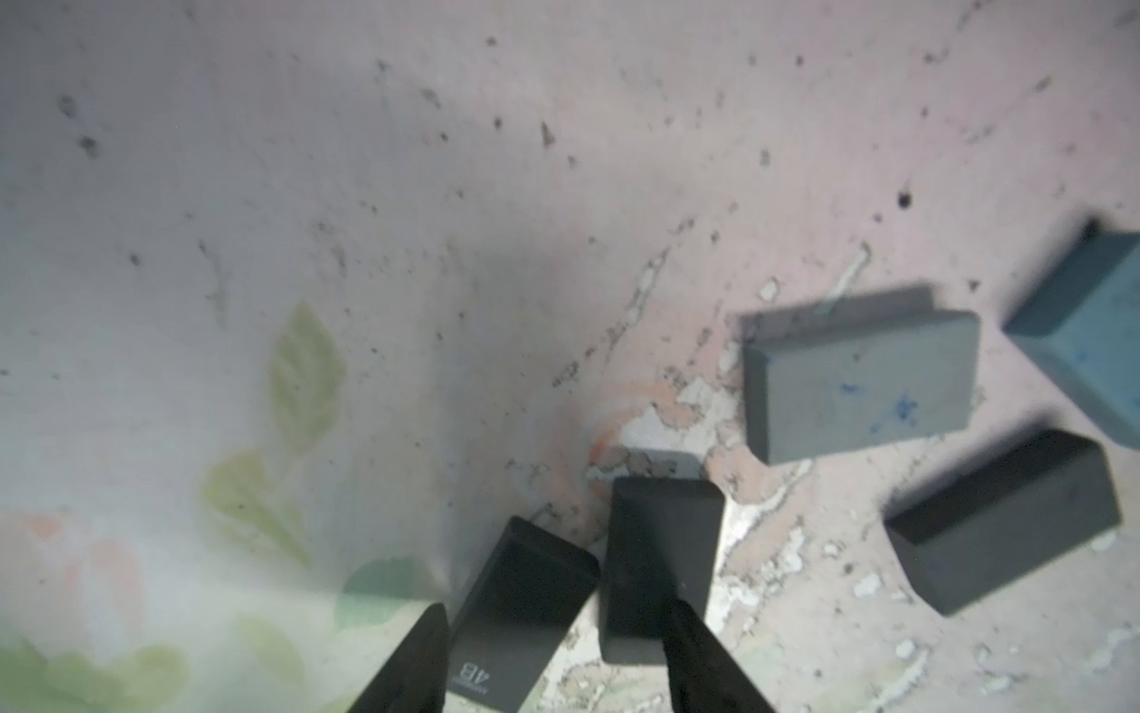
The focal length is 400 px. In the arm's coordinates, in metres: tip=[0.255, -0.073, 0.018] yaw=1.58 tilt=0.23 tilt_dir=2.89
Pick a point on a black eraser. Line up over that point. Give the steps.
Black eraser: pixel (536, 583)
Spot straight below the gripper: (557, 608)
Error right in the image ~ -0.005 m
Error up in the image ~ 0.007 m
Image right, in the arm's axes = (cos(yaw), sin(yaw)) = (cos(1.58), sin(1.58)) = (-0.009, 1.000)
Image up, in the arm's axes = (-sin(yaw), cos(yaw)) = (-1.000, -0.009)
Move = error right * image right + error up * image up = -0.005 * (-0.009, 1.000) + 0.007 * (-1.000, -0.009) = (-0.007, -0.005) m
New position = tip + move = (0.255, -0.073) + (-0.007, -0.005) = (0.248, -0.078) m
Length of the move = sqrt((-0.007)**2 + (-0.005)**2) = 0.009 m
Already lined up (within 0.02 m)? 0.009 < 0.02, so yes
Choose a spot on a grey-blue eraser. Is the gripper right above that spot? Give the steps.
Grey-blue eraser: pixel (868, 384)
Spot straight below the gripper: (557, 608)
Error right in the image ~ 0.064 m
Error up in the image ~ 0.051 m
Image right, in the arm's axes = (cos(yaw), sin(yaw)) = (cos(1.58), sin(1.58)) = (-0.009, 1.000)
Image up, in the arm's axes = (-sin(yaw), cos(yaw)) = (-1.000, -0.009)
Move = error right * image right + error up * image up = 0.064 * (-0.009, 1.000) + 0.051 * (-1.000, -0.009) = (-0.052, 0.064) m
New position = tip + move = (0.255, -0.073) + (-0.052, 0.064) = (0.203, -0.009) m
Length of the move = sqrt((-0.052)**2 + 0.064**2) = 0.082 m
Lined up (within 0.02 m)? 0.082 >= 0.02, so no
